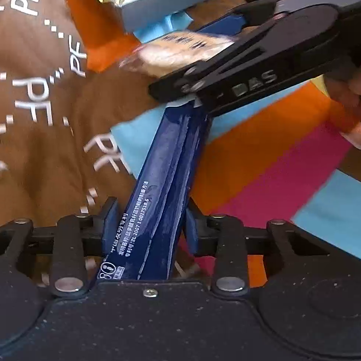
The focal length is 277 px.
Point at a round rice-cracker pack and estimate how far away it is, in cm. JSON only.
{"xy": [177, 51], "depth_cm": 18.9}
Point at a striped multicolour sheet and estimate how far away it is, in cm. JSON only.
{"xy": [276, 165], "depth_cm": 19.4}
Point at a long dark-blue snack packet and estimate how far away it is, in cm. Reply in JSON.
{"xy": [166, 172], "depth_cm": 14.2}
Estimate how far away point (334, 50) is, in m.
0.096
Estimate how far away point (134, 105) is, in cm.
21.2
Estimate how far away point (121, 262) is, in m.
0.115
